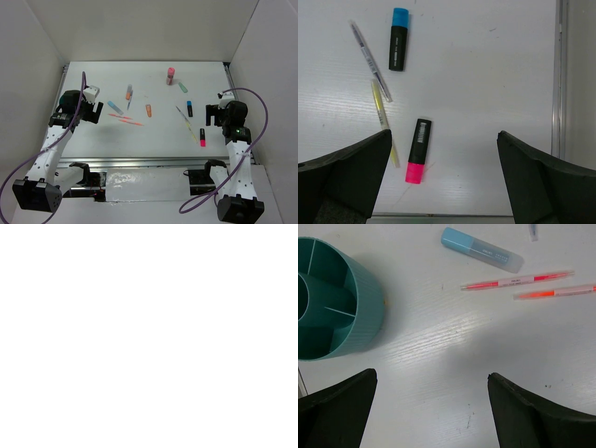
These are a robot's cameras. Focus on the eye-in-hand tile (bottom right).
The 3D distance between the teal tub at (313, 298) and the light blue marker at (481, 250) comes to 22 cm.
The maximum extent of the light blue marker at (481, 250) is roughly 12 cm.
